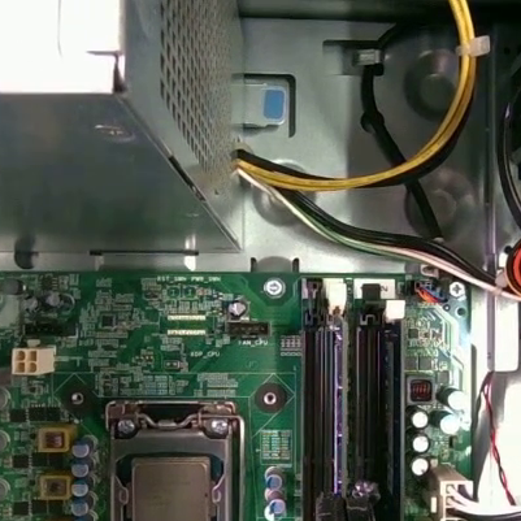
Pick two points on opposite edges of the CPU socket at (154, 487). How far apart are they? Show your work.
Actual size: about 4.6 cm
Edge pixels: (111, 487), (231, 487)
Size in the image = 231 - 111 = 120 px
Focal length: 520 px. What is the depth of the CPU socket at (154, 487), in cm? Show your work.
Depth = focal length * actual size / size in the image = 520 * 4.6 / 120 = 19.9 cm
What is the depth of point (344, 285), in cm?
20.0
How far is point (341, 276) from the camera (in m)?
0.20
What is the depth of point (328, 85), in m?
0.22
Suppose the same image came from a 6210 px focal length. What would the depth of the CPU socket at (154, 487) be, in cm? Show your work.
Depth = focal length * actual size / size in the image = 6210 * 4.6 / 120 = 238.0 cm
